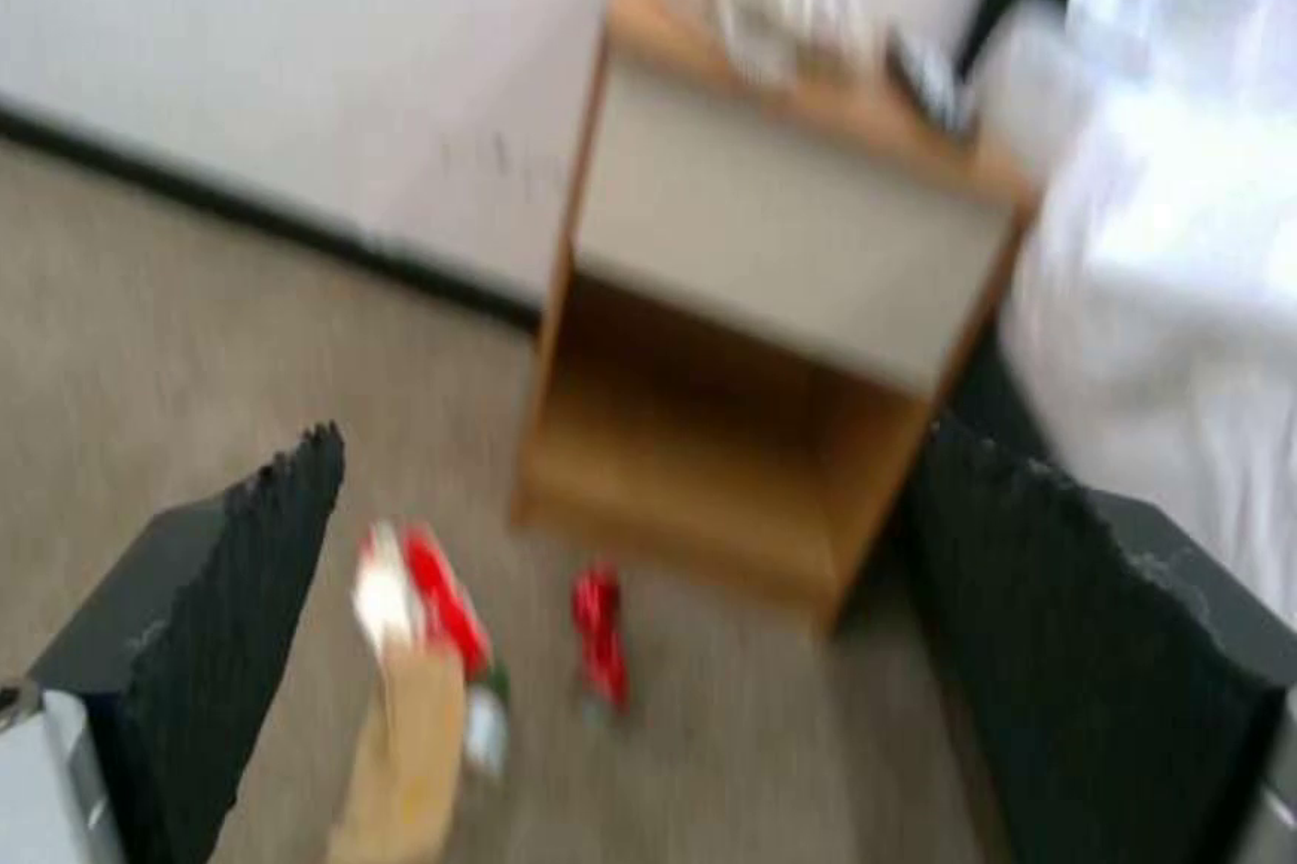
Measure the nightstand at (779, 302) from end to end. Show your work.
Actual size ≈ 38.3 cm
Edges: (564, 227), (960, 366)
Size in the image = √((960 − 564)² + (366 − 227)²) = 420 px
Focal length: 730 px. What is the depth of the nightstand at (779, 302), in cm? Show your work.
Distance from the camera = focal length × actual size ÷ size in the image = 730 × 38.3 ÷ 420 = 66.6 cm
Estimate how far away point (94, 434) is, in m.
0.76
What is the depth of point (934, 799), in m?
0.76
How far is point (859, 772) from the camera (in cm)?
76.1
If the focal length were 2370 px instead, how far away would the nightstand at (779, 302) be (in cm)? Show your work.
Distance from the camera = focal length × actual size ÷ size in the image = 2370 × 38.3 ÷ 420 = 216.1 cm
